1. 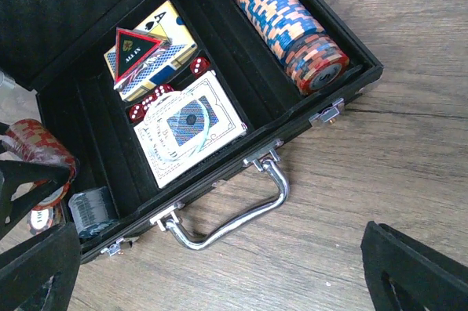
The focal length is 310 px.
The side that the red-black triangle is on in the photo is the left.
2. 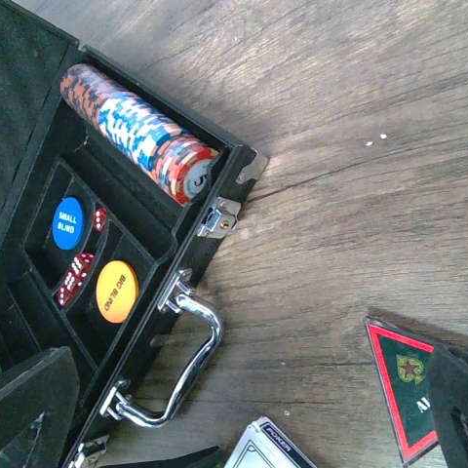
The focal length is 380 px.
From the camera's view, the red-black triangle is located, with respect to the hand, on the right.
